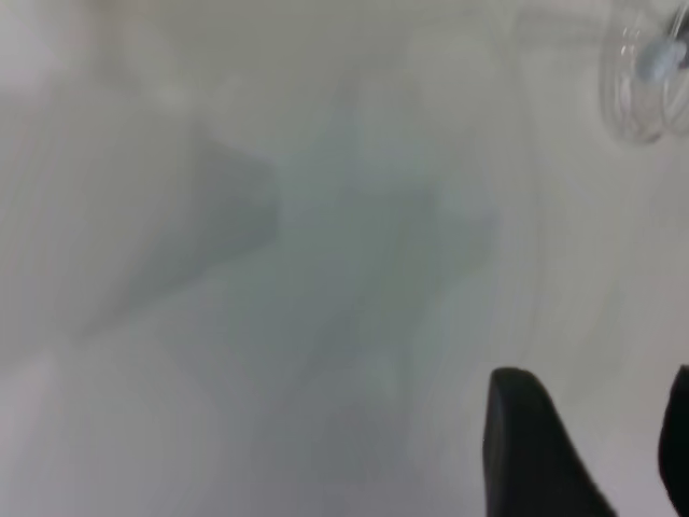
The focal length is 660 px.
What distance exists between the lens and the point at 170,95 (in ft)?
0.51

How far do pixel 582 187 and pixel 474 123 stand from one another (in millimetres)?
93

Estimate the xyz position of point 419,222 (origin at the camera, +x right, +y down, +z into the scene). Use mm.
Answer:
(24, -16, 232)

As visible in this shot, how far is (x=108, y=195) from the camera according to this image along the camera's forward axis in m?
0.15

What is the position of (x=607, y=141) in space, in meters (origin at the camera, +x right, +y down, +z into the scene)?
(0.116, -0.056, 0.301)

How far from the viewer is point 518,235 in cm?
27.9

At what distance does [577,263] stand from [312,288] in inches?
6.64

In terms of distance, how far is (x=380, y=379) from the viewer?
24.9cm

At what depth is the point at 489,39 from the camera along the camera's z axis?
8.77 inches

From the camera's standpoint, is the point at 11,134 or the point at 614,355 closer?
the point at 11,134

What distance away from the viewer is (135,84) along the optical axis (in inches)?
5.87

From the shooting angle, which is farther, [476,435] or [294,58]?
[476,435]

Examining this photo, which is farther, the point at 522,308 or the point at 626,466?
the point at 626,466

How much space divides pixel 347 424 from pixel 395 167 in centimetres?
9.7

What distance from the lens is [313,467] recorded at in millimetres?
240

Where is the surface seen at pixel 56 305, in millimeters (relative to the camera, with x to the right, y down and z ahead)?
(-69, 9, 155)

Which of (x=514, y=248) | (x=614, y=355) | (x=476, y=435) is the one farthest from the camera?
(x=614, y=355)

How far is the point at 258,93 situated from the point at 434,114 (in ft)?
0.23

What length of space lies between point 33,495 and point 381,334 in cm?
12.1

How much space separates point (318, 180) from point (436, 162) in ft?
0.17

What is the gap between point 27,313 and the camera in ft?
0.49

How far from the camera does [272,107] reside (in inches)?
6.89

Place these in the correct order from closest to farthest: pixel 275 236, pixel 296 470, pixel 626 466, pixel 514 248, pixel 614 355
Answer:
pixel 275 236 → pixel 296 470 → pixel 514 248 → pixel 614 355 → pixel 626 466
